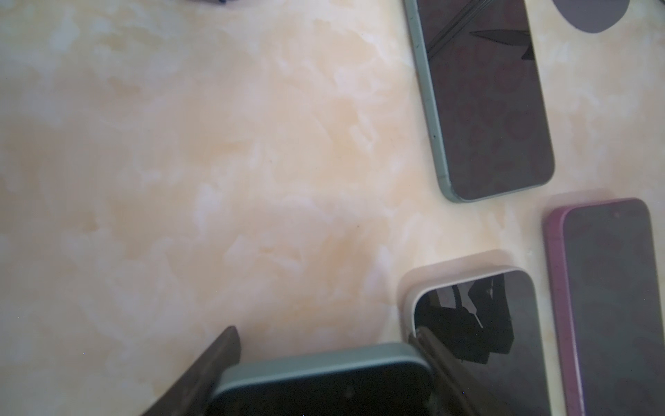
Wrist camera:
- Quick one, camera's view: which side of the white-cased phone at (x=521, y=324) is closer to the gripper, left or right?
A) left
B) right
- A) left
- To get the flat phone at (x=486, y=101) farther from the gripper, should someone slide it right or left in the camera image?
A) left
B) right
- B) right
